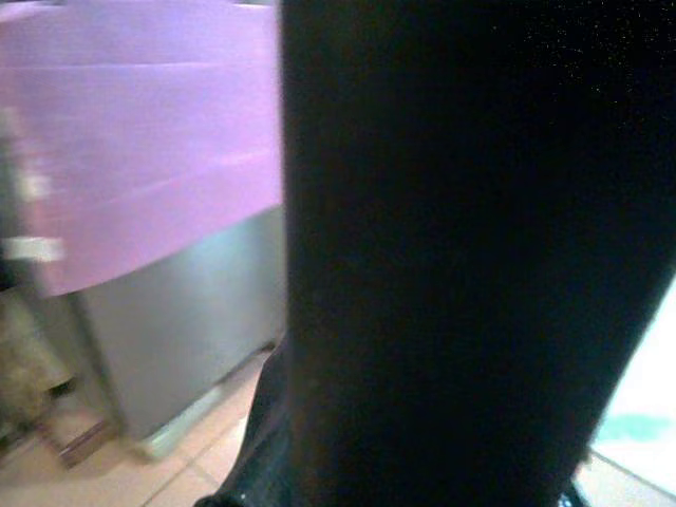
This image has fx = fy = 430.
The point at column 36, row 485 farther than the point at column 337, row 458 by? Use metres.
0.770 meters
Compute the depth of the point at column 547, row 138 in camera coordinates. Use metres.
0.047 meters
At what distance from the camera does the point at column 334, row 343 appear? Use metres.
0.064 meters
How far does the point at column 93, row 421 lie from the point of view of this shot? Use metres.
0.882 meters
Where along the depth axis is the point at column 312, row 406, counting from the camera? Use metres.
0.069 meters
